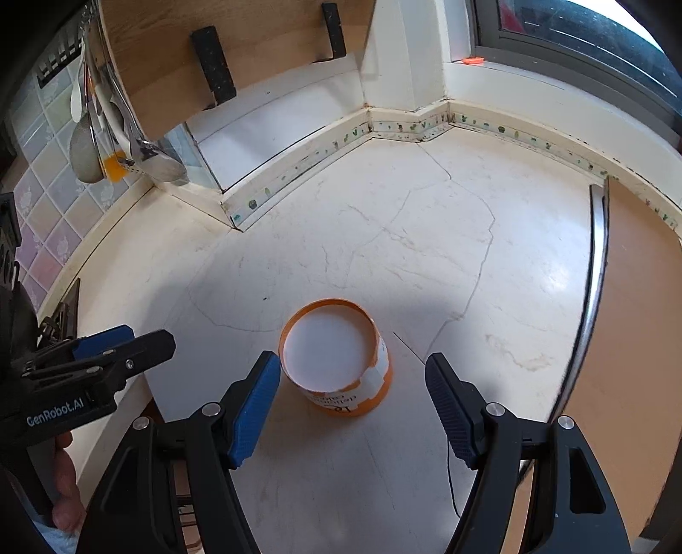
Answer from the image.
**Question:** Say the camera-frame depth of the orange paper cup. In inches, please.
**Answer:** 4.6

